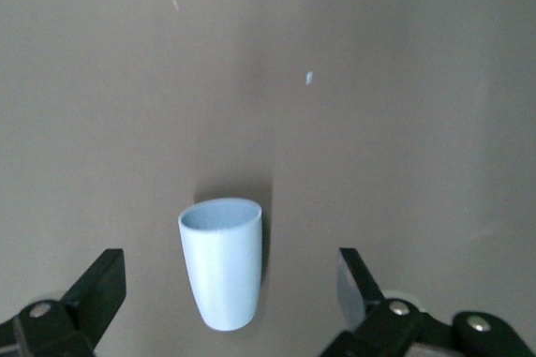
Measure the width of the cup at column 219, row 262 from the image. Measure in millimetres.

Roughly 72mm

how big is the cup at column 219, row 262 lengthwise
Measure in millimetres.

Roughly 125mm

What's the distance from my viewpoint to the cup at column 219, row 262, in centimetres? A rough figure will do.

Roughly 32cm

